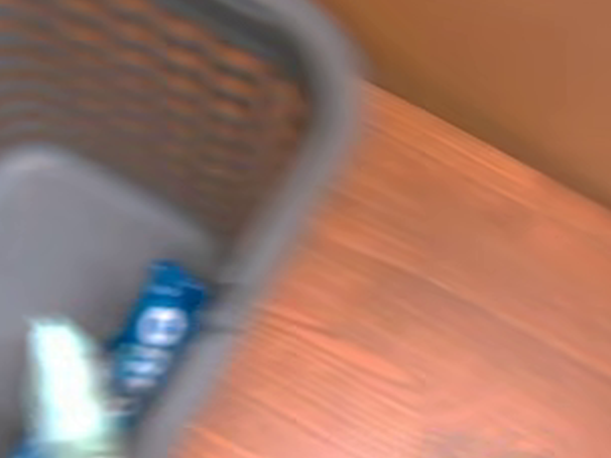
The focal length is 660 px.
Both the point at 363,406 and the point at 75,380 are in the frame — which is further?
the point at 363,406

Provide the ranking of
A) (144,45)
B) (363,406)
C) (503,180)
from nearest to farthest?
(144,45) < (363,406) < (503,180)

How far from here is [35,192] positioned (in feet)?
1.82

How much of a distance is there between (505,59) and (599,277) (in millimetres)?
225

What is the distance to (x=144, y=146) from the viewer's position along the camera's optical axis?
20.02 inches

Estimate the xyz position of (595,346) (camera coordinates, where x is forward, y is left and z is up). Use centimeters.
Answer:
(59.6, -26.7, -10.8)

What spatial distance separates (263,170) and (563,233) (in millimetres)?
353

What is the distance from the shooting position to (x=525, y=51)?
584mm

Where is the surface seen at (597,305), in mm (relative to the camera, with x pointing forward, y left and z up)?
(613, -275, -73)

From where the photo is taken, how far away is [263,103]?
1.267 ft

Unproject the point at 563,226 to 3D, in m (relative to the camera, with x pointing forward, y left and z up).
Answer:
(0.645, -0.253, 0.001)

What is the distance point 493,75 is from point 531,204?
13.1cm

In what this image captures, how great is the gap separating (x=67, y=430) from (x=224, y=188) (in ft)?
0.66

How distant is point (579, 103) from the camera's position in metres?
0.59

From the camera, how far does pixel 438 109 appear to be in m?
0.68

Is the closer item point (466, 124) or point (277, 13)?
point (277, 13)

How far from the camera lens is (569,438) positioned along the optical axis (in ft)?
1.82

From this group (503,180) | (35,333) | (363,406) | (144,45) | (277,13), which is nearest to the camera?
(277,13)

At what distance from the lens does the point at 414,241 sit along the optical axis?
614 millimetres

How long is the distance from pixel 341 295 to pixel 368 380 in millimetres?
78

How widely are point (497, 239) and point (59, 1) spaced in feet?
1.40

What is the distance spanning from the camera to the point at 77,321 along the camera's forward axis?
513 mm
